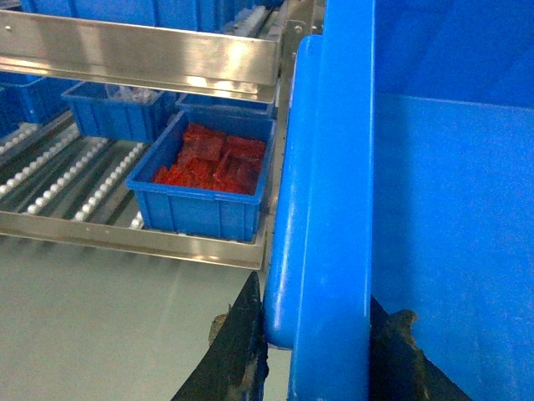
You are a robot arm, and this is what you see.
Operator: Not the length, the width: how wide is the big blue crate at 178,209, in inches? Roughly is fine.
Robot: around 14 inches
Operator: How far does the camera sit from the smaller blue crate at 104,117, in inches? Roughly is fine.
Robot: around 47 inches
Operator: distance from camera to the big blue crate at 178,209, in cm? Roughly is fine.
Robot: around 87 centimetres
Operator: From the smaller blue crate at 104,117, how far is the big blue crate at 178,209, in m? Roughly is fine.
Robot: around 0.59 metres
